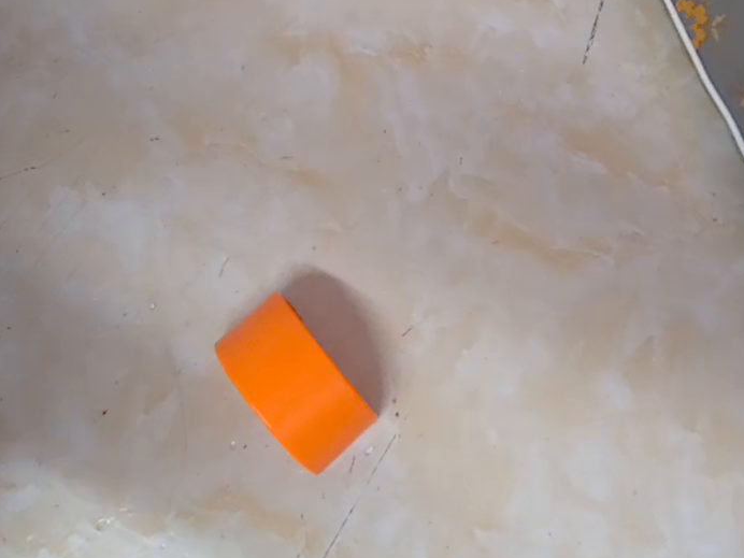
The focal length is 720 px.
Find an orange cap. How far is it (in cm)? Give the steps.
Pixel: (289, 381)
Endpoints: (243, 321), (344, 451)
Size in the image = sqrt((344 - 243)**2 + (451 - 321)**2) = 165 px
True size ~ 6.0 cm
Distance from the camera = focal length * true size / size in the image = 720 * 6.0 / 165 = 26.2 cm
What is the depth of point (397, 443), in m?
0.295
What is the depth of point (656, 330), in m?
0.310
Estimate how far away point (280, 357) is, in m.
0.264
